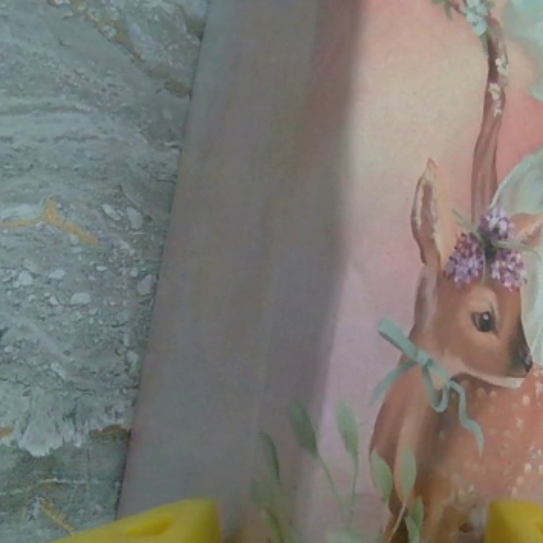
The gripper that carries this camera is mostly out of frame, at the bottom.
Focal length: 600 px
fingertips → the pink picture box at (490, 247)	2in
